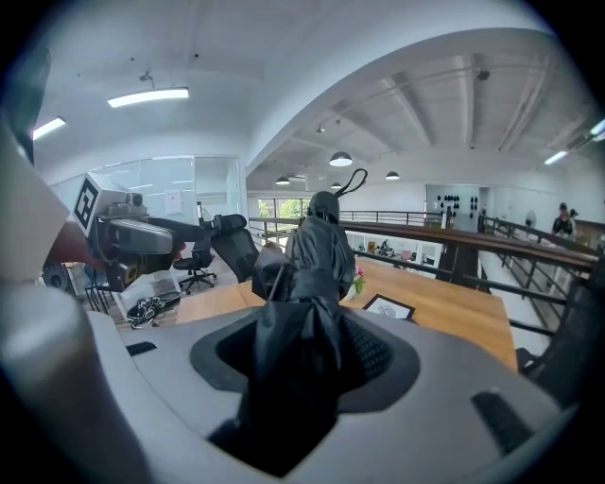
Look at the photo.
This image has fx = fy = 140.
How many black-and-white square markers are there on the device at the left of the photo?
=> There is one black-and-white square marker on it.
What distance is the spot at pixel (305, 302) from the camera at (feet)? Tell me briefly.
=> 0.3 feet or so.
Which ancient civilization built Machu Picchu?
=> The Inca
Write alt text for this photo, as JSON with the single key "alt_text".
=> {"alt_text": "Fisheye view of a bright office with a wooden table, black chairs and railings, with a dark fabric object in front."}
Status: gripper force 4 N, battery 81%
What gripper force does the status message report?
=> The reported gripper force is 4 N.
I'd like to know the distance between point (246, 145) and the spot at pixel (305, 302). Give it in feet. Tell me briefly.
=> approx 12.1 feet
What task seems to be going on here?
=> Handling a black fabric item
